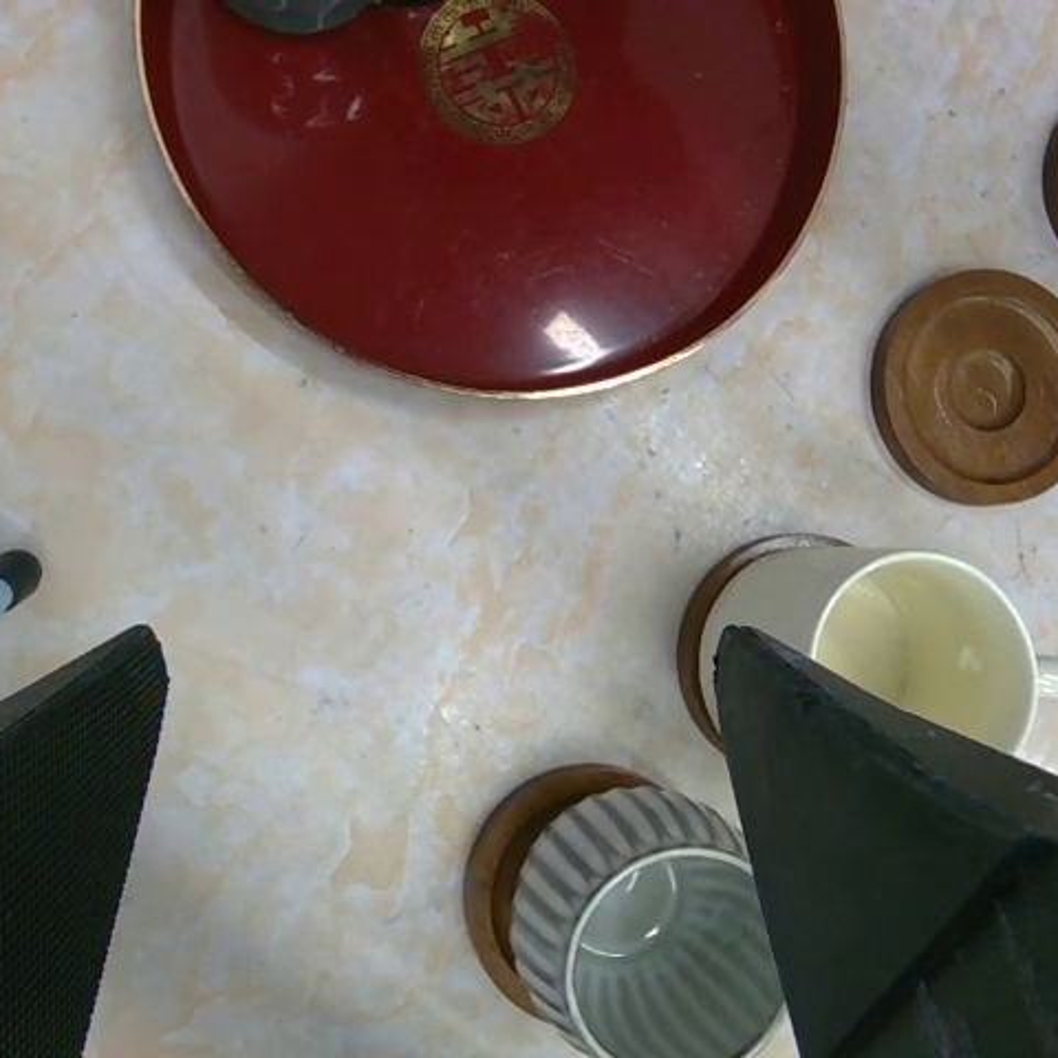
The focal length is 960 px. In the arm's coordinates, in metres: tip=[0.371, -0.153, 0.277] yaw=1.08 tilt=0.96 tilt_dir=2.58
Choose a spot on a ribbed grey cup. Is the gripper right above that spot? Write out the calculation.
Ribbed grey cup: at (679, 1001)
Spot straight below the gripper: (379, 628)
Offset right in the picture ~ 0.119 m
Offset up in the picture ~ -0.146 m
Picture right, in the arm's axes = (cos(yaw), sin(yaw)) = (cos(1.08), sin(1.08)) = (0.471, 0.882)
Picture up, in the arm's axes = (-sin(yaw), cos(yaw)) = (-0.882, 0.471)
Move = offset right * picture right + offset up * picture up = 0.119 * (0.471, 0.882) + (-0.146) * (-0.882, 0.471) = (0.185, 0.036) m
Target = tip + move = (0.371, -0.153) + (0.185, 0.036) = (0.556, -0.117) m
Length of the move = sqrt(0.185**2 + 0.036**2) = 0.188 m
Lined up (within 0.02 m)? 0.188 >= 0.02, so no
